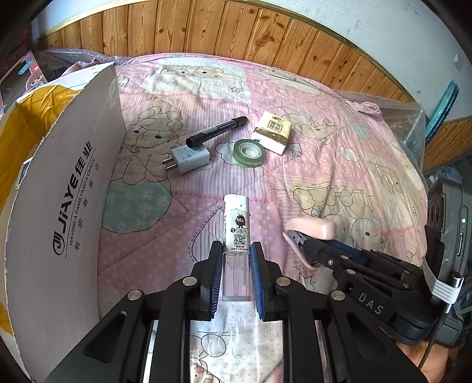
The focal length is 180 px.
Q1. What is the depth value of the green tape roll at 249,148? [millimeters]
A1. 258 millimetres.

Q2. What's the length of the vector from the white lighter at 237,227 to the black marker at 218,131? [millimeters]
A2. 161 millimetres.

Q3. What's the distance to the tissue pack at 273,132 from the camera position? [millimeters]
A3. 260 millimetres.

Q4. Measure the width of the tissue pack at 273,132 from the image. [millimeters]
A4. 52 millimetres.

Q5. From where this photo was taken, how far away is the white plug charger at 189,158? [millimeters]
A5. 209 millimetres.

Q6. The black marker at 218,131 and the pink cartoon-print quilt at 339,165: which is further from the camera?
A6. The pink cartoon-print quilt.

